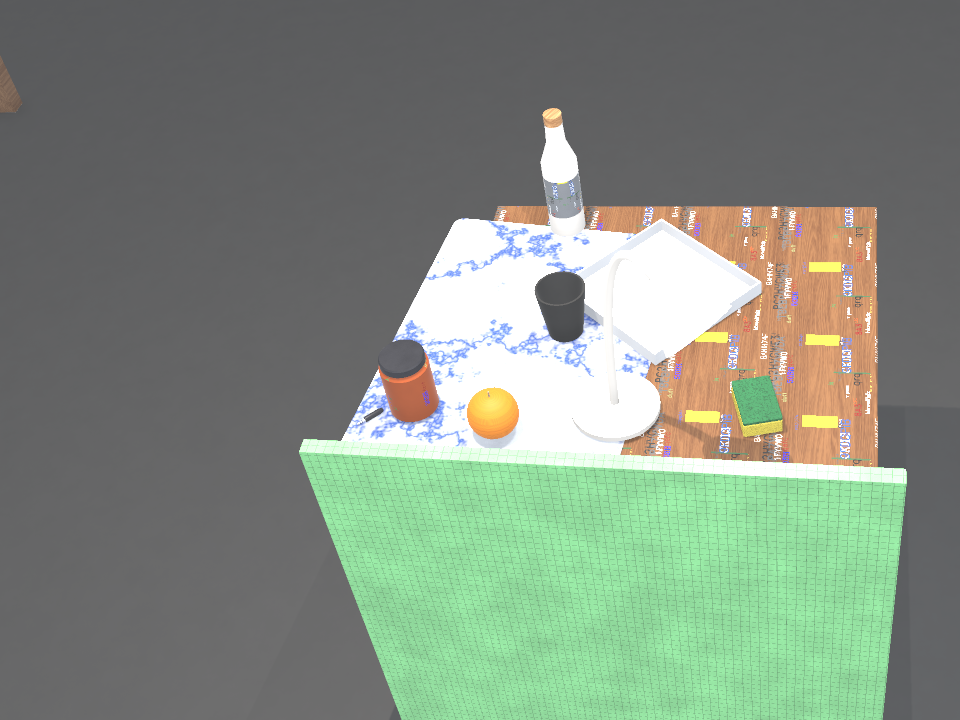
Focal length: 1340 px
Tell me the distance between the camera and the bottle at pixel 561,179. Answer in a sentence.
Answer: From the lens, the bottle at pixel 561,179 is about 7.2 feet away.
Am I right that the spot at 811,5 is closer to the camera than the cup at pixel 562,304, or not? (yes/no)
Answer: no
camera to the sponge at pixel 757,406 distance pls
Answer in a sentence.
Answer: By my estimate, the sponge at pixel 757,406 is 6.2 feet from the camera.
Distance between the bottle at pixel 561,179 and the cup at pixel 562,304 please
Answer in a sentence.
Answer: Measured in 3D, the distance from the bottle at pixel 561,179 to the cup at pixel 562,304 is 0.9 feet.
Let me know the depth of the jar at pixel 408,380. Answer in a sentence.
Answer: The camera is separated from the jar at pixel 408,380 by 6.4 feet.
In terms of distance to the camera, which is greater: the spot at 580,231 or the spot at 672,185? Answer in a sentence.
Answer: Comparing the spot at 580,231 with the spot at 672,185, the object at greater depth is the spot at 672,185.
If I'm looking through this camera, how far away is the spot at 626,26? Answer in a sentence.
Answer: The range from the camera to the spot at 626,26 is 12.8 feet.
Okay, the spot at 765,398 versus the spot at 424,183: which one's closer to the camera? Answer in a sentence.
Answer: Of the spot at 765,398 and the spot at 424,183, the lower depth value goes to the spot at 765,398.
